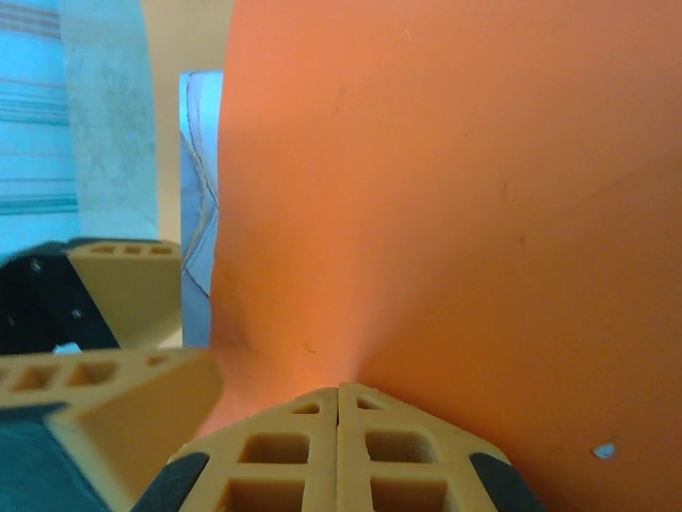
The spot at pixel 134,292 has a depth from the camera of 181 mm.
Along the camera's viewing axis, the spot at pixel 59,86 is 540 mm out.
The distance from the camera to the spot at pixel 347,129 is 81 mm.
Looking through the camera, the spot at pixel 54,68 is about 533 mm away.
